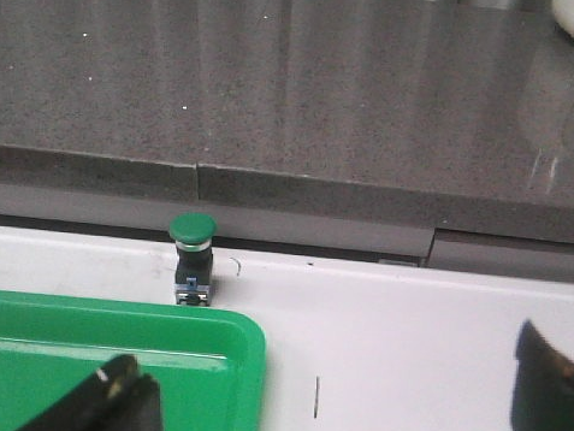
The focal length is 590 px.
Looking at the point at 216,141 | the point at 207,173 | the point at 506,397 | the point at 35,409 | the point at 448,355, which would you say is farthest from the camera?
the point at 216,141

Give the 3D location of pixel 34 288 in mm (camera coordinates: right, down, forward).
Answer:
(-217, 63, 525)

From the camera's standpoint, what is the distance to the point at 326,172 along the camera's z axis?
0.54 metres

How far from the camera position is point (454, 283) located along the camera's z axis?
0.56 m

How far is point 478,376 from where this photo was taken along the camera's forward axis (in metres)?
0.47

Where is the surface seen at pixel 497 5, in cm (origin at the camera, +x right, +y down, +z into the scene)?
(37.3, -37.1, 104.7)

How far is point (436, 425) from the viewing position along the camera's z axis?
0.43 meters

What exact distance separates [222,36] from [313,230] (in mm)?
363

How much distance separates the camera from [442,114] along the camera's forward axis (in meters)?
0.66

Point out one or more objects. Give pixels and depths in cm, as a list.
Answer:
- white table (420,365): 47.7 cm

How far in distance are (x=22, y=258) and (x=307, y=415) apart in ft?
1.00

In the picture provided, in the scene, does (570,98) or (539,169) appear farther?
(570,98)

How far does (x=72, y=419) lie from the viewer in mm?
88

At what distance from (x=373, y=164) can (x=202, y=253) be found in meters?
0.18

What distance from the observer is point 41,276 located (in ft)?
1.76

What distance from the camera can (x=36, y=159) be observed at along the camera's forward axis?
54.2cm

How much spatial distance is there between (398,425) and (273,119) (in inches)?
12.94

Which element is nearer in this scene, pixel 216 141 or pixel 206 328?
pixel 206 328
